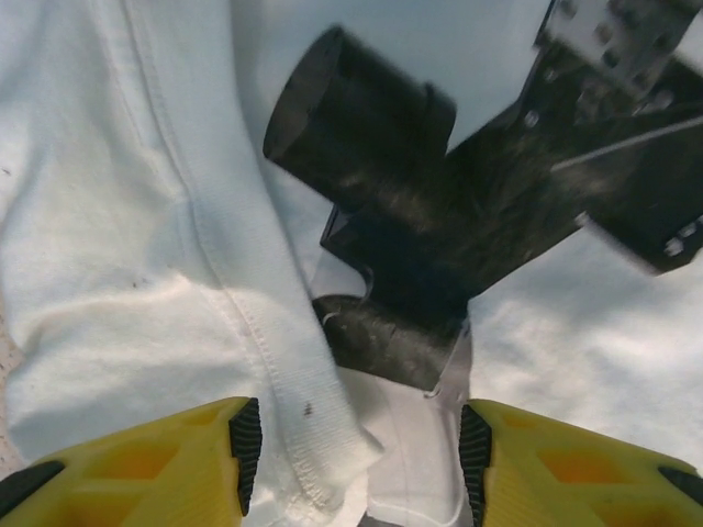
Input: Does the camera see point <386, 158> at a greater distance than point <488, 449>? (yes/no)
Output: yes
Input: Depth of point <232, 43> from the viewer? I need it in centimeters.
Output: 10.2
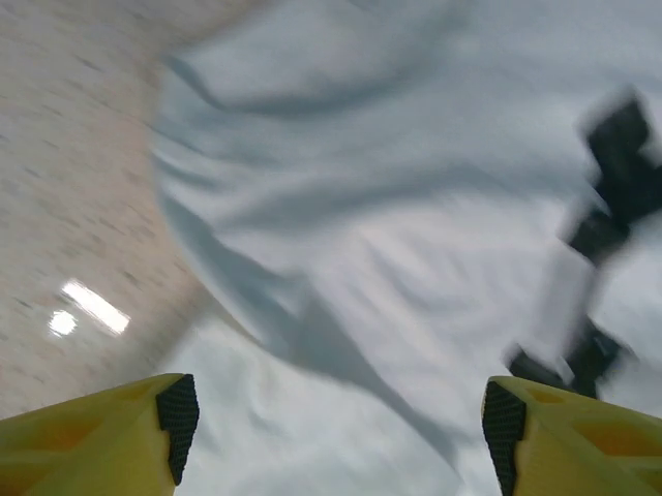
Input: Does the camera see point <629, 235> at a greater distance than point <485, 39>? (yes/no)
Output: yes
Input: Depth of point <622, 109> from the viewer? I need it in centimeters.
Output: 21.1
